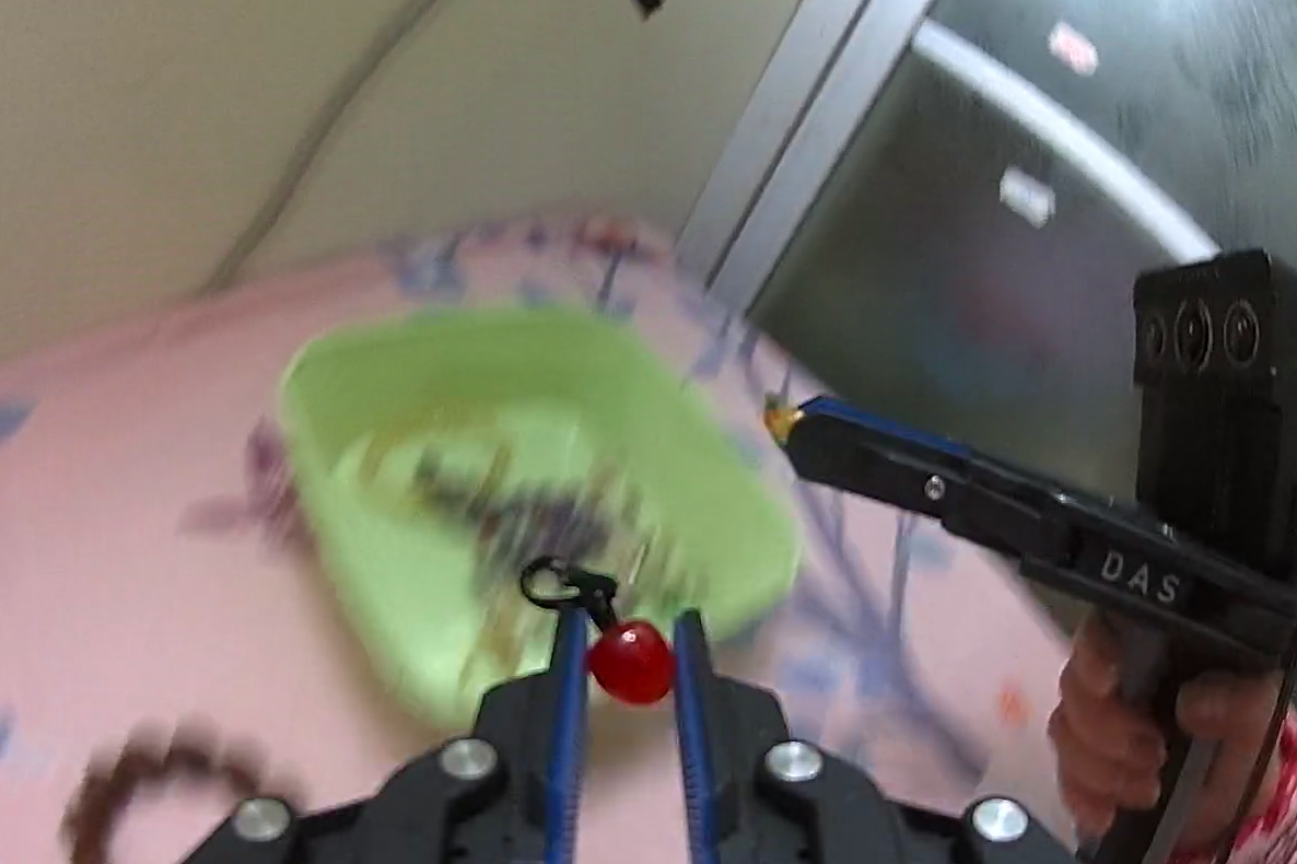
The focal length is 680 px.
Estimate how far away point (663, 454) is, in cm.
31.8
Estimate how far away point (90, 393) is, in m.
0.24
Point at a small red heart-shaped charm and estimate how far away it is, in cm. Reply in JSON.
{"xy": [630, 662], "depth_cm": 11.3}
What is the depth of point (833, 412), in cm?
16.8
